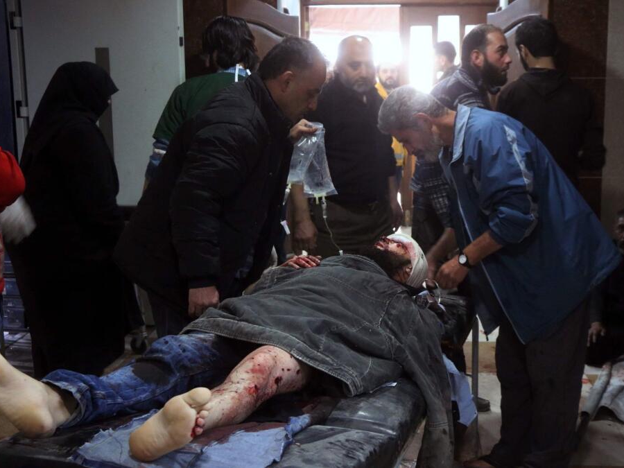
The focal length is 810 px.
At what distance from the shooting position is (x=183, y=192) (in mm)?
2349

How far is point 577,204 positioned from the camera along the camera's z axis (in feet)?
8.65

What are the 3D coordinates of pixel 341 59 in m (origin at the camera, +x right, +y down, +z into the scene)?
(0.14, -0.85, 3.93)

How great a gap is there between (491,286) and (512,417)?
1.79ft

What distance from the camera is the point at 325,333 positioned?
2.13m

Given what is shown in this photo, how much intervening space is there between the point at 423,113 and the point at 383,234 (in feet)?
5.06

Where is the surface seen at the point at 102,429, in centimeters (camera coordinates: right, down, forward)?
(-45, 42, 176)

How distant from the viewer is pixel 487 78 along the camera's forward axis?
12.0 ft

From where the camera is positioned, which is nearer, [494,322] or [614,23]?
[494,322]

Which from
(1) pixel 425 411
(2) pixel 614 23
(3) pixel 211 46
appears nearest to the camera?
(1) pixel 425 411

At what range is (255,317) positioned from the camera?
211 cm

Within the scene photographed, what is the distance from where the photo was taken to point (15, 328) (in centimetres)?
439

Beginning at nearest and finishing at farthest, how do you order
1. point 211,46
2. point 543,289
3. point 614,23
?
point 543,289
point 211,46
point 614,23

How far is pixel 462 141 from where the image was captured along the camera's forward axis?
2.58 metres

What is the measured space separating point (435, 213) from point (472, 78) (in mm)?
614

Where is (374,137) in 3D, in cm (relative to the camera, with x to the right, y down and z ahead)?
(31, -48, 402)

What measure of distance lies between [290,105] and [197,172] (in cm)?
41

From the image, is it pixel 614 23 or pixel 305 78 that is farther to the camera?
pixel 614 23

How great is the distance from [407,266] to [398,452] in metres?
0.99

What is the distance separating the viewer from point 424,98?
8.72 ft

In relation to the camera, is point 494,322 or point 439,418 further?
point 494,322

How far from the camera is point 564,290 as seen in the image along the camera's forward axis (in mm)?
2613

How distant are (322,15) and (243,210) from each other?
7827mm
